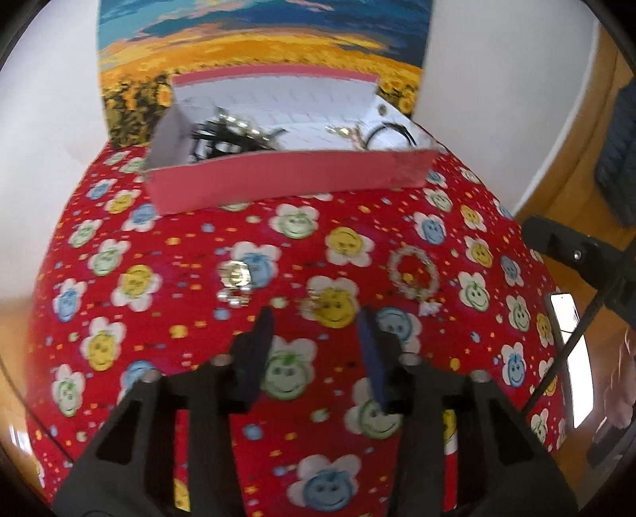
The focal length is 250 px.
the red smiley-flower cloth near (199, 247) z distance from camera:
16.5 centimetres
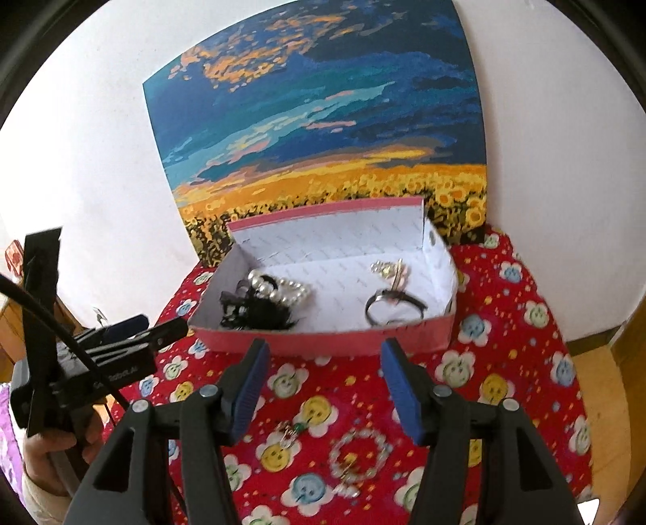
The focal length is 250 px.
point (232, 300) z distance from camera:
25.7 centimetres
